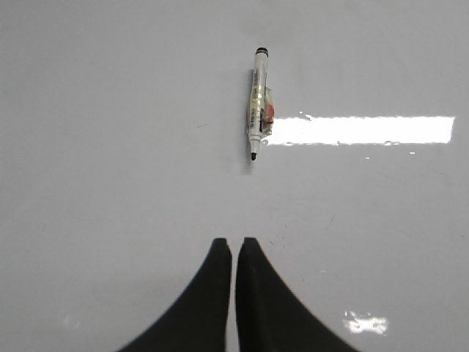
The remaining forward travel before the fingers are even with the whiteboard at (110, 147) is 285 mm.
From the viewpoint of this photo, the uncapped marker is 389 mm away.
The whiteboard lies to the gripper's left.
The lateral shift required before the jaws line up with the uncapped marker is 30 mm to the right.
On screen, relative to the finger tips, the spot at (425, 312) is lower.
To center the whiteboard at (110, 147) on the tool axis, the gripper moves 133 mm to the left and 54 mm down.
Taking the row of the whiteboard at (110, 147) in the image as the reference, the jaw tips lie below it.
